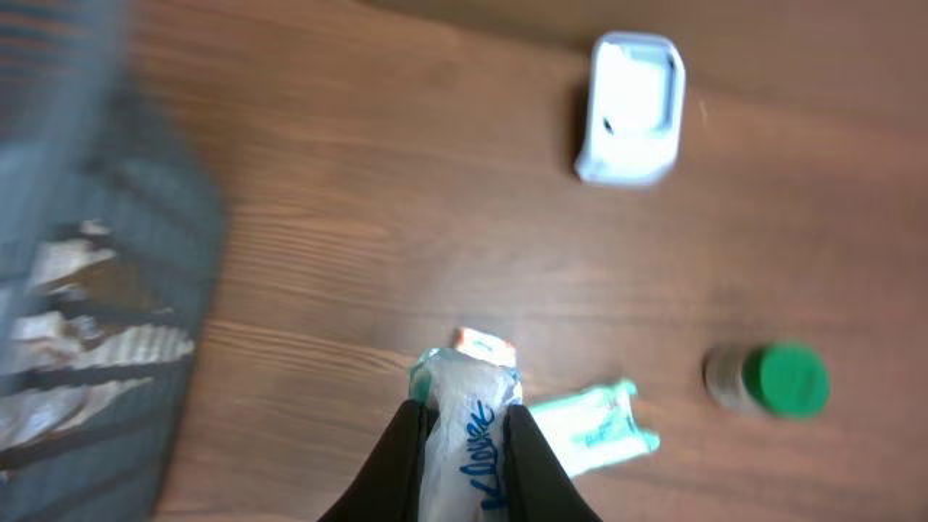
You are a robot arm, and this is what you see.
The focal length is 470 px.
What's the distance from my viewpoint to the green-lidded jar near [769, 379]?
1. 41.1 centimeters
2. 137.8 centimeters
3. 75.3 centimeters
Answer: 1
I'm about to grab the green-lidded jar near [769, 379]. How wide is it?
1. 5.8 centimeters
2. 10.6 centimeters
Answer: 1
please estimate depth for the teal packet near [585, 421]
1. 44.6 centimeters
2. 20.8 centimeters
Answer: 1
